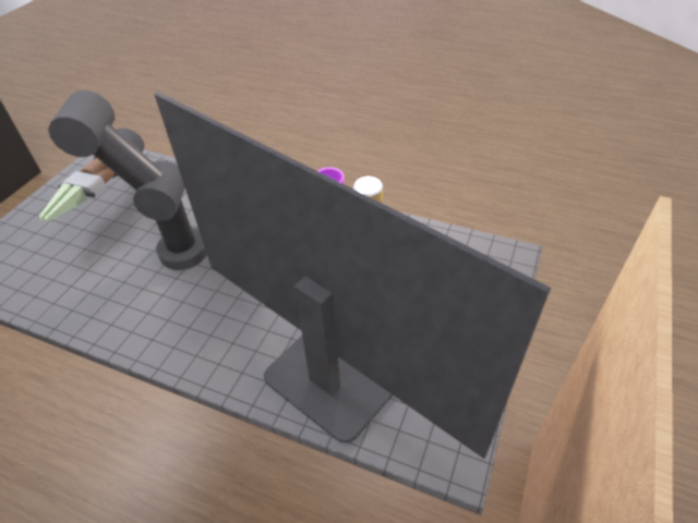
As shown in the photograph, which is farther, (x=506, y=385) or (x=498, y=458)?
(x=498, y=458)

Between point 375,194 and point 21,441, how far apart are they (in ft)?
5.443

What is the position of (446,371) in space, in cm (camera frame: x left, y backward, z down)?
(-12.9, -68.9, 14.4)

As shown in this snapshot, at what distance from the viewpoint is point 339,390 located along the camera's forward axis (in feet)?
3.149

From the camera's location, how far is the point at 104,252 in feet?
4.078

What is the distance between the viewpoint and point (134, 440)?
1.893 m

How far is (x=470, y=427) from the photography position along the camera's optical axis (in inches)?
29.00

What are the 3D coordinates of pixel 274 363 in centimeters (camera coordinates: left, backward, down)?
(14.3, -100.4, 19.6)

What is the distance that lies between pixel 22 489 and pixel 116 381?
0.457m

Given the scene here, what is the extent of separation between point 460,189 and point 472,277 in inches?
92.48

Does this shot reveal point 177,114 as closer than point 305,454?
Yes

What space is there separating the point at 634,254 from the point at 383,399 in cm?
62.5

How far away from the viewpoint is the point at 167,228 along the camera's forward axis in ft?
3.700

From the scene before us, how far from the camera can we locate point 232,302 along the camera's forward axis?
44.28 inches

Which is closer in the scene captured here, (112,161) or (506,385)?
(506,385)

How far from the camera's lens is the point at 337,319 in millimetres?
812

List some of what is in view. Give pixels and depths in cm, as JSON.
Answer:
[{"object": "monitor", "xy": [357, 289], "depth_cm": 71.7}]

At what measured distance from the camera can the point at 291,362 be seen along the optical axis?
39.56 inches
